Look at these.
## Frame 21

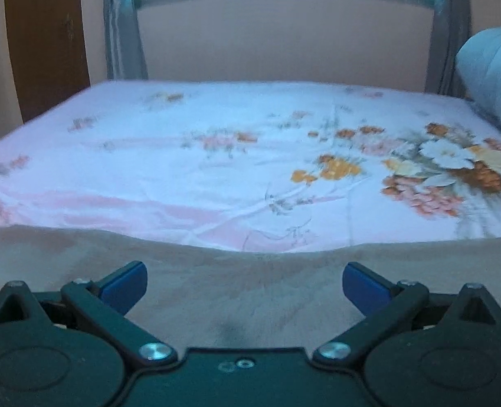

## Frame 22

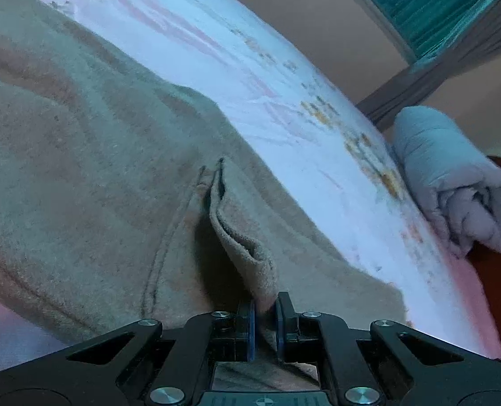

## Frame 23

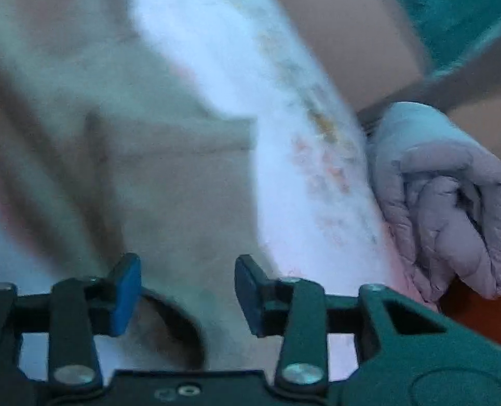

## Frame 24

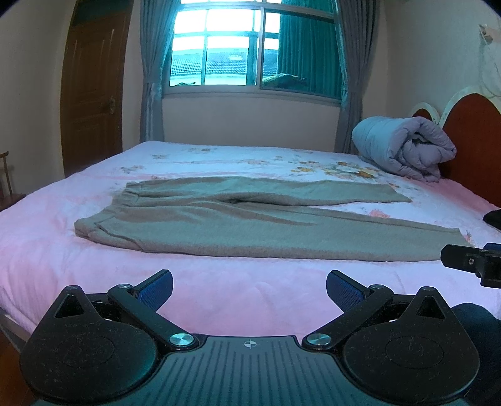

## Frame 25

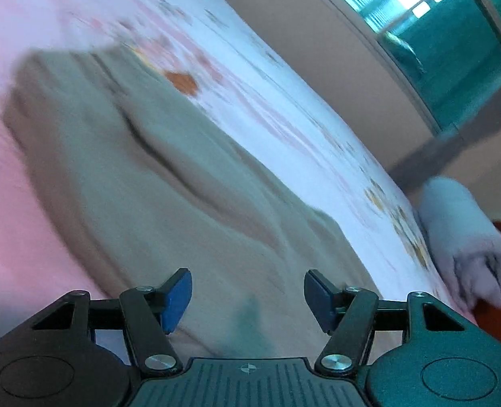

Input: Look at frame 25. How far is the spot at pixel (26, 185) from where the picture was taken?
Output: approx. 134 millimeters
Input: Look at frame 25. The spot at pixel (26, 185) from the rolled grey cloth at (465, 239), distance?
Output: approx. 1223 millimeters
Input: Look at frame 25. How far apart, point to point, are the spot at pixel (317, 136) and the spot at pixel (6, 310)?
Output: approx. 677 millimeters
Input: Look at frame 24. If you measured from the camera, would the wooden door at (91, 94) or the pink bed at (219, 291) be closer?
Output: the pink bed
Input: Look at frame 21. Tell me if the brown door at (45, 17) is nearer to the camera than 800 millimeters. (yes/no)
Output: no
